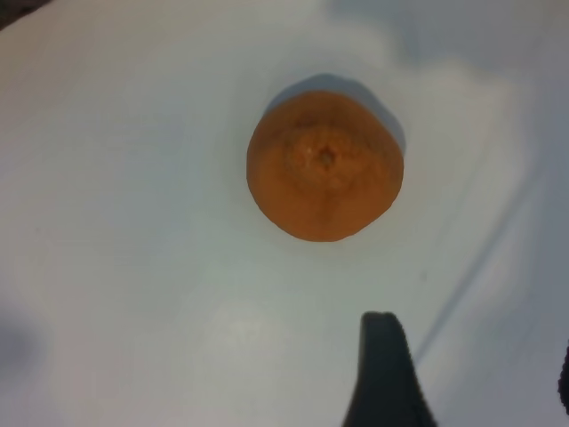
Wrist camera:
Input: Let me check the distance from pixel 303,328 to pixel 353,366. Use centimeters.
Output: 4.6 cm.
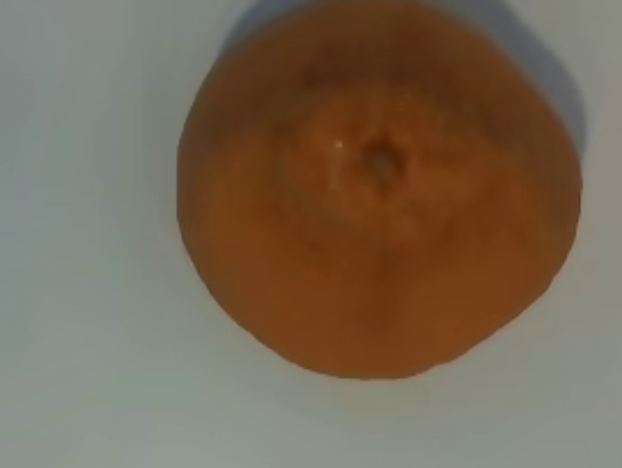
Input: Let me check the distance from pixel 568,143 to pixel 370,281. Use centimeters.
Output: 6.2 cm.
